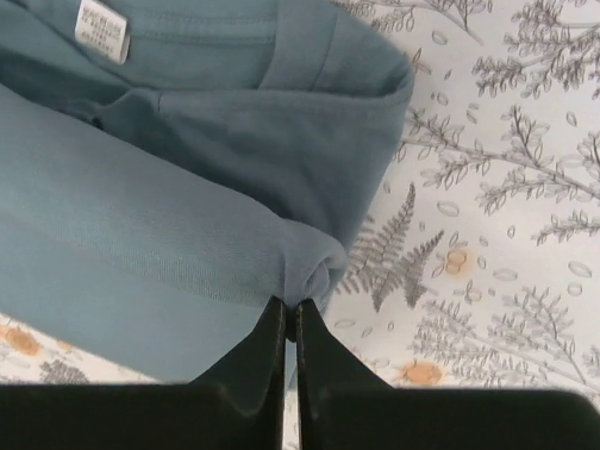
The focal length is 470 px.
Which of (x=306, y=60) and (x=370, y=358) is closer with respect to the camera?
(x=306, y=60)

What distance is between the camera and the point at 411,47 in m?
0.19

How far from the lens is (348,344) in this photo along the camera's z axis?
0.27m

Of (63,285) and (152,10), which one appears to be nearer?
(152,10)

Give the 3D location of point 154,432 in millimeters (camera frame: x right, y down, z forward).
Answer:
(-10, 14, 31)

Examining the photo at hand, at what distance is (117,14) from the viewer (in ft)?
0.66

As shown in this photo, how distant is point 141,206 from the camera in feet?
0.50

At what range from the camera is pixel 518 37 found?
0.575ft

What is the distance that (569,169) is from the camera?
0.635 ft

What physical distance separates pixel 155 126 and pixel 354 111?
93 millimetres

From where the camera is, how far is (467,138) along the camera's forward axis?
0.20 m

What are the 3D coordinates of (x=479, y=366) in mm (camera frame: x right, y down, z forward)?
(100, 78, 257)

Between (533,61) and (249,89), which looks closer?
(533,61)

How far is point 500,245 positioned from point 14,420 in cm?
21.8

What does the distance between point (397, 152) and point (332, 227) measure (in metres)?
0.04

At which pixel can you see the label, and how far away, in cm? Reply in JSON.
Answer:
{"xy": [101, 25], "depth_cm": 20.4}

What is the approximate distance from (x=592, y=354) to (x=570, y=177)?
10.1cm

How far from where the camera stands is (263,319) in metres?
0.12
